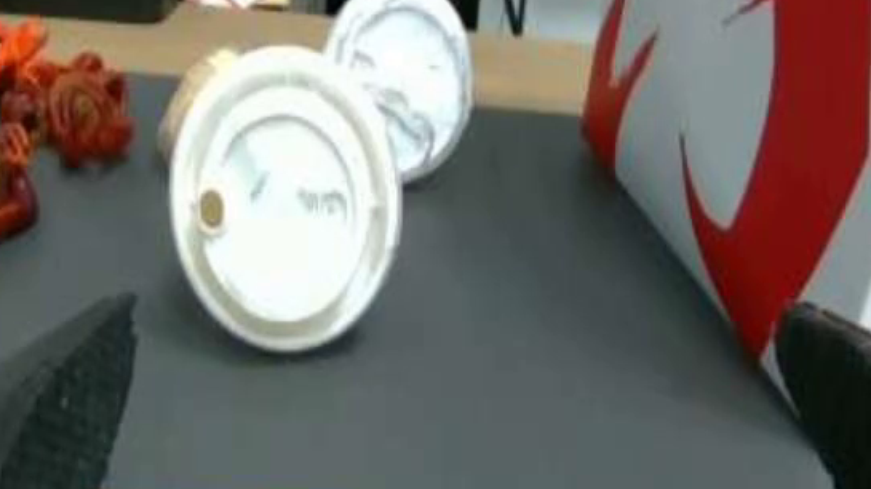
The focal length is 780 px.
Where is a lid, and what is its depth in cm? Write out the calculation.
Pixel: (286, 189)
Edge pixels: (170, 198), (400, 198)
Span in pixels = 400 - 170 = 230 px
Actual span ≈ 8.8 cm
Depth = focal length × actual span / span in pixels = 780 × 8.8 / 230 = 29.8 cm
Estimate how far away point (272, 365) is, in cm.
30.3
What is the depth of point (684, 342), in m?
0.335
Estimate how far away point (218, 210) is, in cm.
28.6
